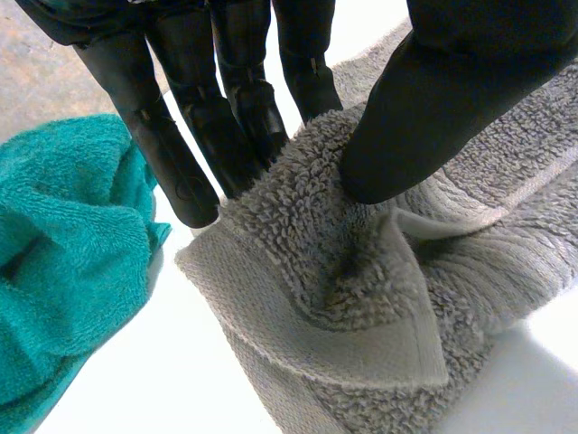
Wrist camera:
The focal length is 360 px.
Compared to point <127, 364>, how much farther from the lens is point <179, 247>? (Unit: meters)
0.055

Compared to point <57, 248>, how much farther from the lens is point <39, 69>? (Unit: meters)
0.292

Compared to point <62, 189>, how much farther from the lens is point <144, 190>? (Unit: meters)
0.090

Estimate the camera's range to point <141, 193>. (Unit: meters)
0.310

If you stretched a string from point <39, 69> straight to point <179, 247>, how long would it be? (Unit: meters)
0.470

